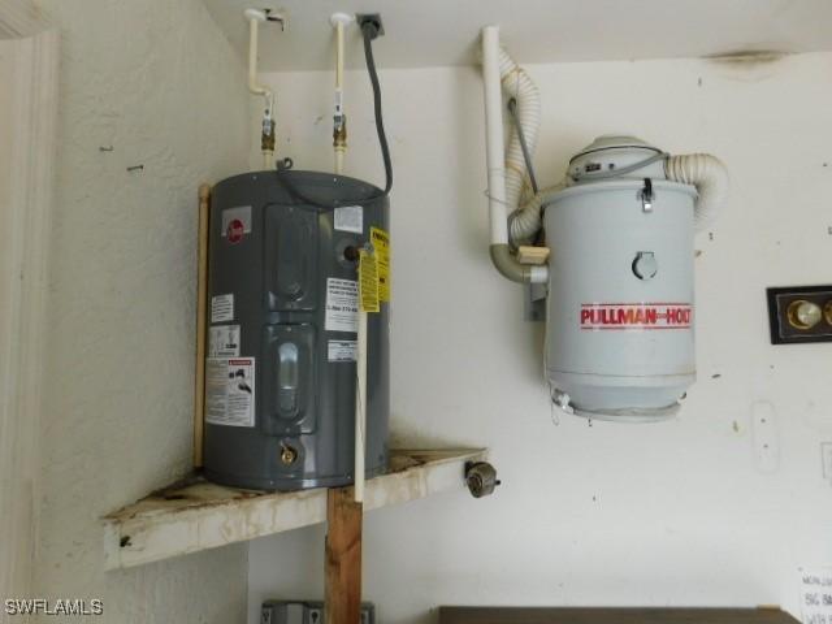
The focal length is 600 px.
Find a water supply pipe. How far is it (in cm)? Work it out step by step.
Pixel: (339, 111)
Endpoints: (339, 13), (339, 173)
Size in pixels = 173 - 13 = 160 px
True size ≈ 43.5 cm
Distance = focal length * true size / size in pixels = 600 * 43.5 / 160 = 163.1 cm
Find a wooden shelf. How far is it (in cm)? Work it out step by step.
Pixel: (261, 511)
Endpoints: (105, 540), (482, 459)
Size in pixels = sqrt((482 - 105)^2 + (540 - 459)^2) = 386 px
True size ≈ 88.2 cm
Distance = focal length * true size / size in pixels = 600 * 88.2 / 386 = 137.1 cm
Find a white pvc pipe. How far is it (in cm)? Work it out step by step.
Pixel: (493, 133)
Endpoints: (488, 26), (498, 242)
Size in pixels = sqrt((498 - 488)^2 + (242 - 26)^2) = 216 px
True size ≈ 64.7 cm
Distance = focal length * true size / size in pixels = 600 * 64.7 / 216 = 179.7 cm
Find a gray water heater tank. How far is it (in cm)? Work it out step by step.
Pixel: (290, 330)
Endpoints: (287, 489), (295, 172)
Size in pixels = sqrt((295 - 287)^2 + (489 - 172)^2) = 317 px
True size ≈ 75.6 cm
Distance = focal length * true size / size in pixels = 600 * 75.6 / 317 = 143.1 cm
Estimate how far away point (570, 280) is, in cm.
159.8
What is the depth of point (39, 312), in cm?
112.6
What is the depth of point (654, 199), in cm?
154.2
